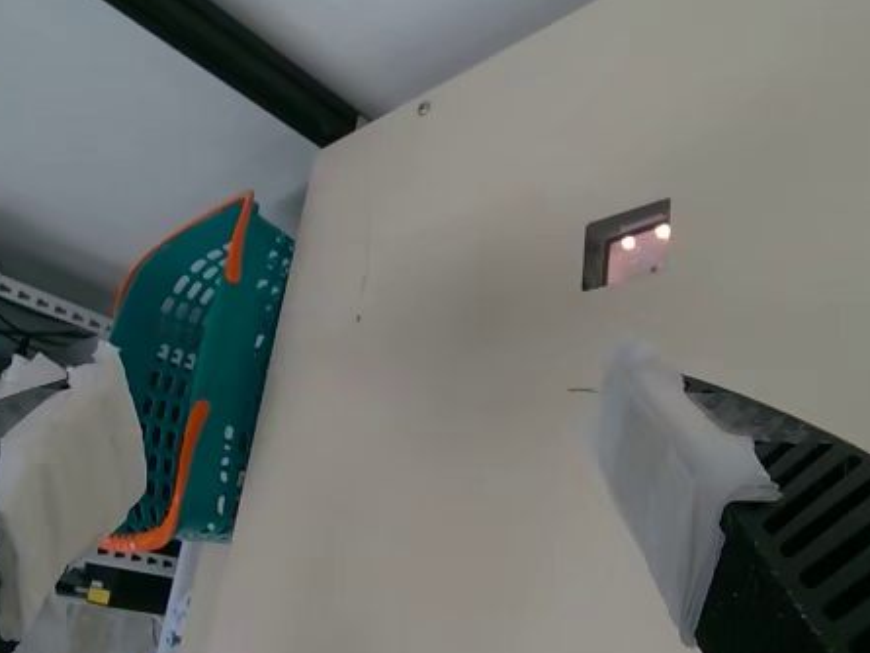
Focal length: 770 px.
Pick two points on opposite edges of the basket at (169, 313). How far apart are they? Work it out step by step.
Actual span ≈ 37.7 cm
Edges: (145, 549), (220, 205)
Apparent span = √((220 - 145)² + (549 - 205)²) = 352 px
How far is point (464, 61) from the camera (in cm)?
71.9
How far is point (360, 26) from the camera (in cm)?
70.7
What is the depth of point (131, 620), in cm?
229.8
